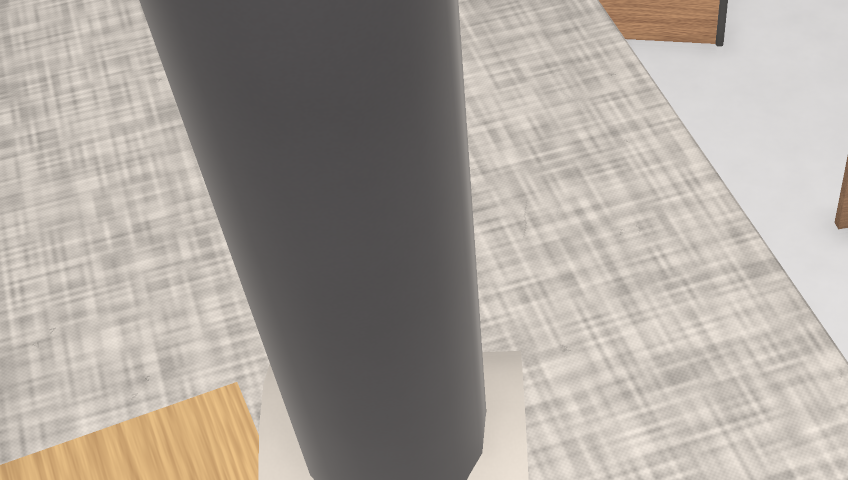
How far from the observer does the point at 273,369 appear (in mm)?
322

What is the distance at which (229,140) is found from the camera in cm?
23.0

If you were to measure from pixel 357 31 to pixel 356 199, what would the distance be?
42 mm

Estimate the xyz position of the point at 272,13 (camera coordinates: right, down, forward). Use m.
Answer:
(-0.021, -0.032, 0.199)

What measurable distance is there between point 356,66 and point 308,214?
3.9 centimetres

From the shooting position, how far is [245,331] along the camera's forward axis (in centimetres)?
64.2

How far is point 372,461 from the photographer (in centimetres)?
33.9

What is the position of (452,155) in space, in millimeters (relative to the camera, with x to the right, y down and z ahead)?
(5, -15, 255)

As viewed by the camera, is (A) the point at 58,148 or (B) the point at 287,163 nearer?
(B) the point at 287,163

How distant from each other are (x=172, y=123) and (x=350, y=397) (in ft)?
1.531

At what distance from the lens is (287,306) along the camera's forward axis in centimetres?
27.8

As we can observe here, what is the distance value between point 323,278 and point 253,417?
0.356 metres

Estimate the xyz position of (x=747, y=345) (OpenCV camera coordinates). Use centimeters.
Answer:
(14.1, 4.6, 61.7)

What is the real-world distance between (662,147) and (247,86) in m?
0.517

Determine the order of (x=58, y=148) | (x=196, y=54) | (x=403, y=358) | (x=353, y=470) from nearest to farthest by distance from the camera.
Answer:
(x=196, y=54), (x=403, y=358), (x=353, y=470), (x=58, y=148)

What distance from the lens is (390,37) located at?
0.695 feet

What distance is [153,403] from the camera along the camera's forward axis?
0.617m

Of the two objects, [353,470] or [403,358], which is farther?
[353,470]

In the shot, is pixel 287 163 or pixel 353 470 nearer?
pixel 287 163

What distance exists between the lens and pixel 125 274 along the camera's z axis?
0.673m

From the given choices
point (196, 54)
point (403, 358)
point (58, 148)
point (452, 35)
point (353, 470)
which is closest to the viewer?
point (196, 54)

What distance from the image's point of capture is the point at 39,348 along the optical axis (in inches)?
25.34
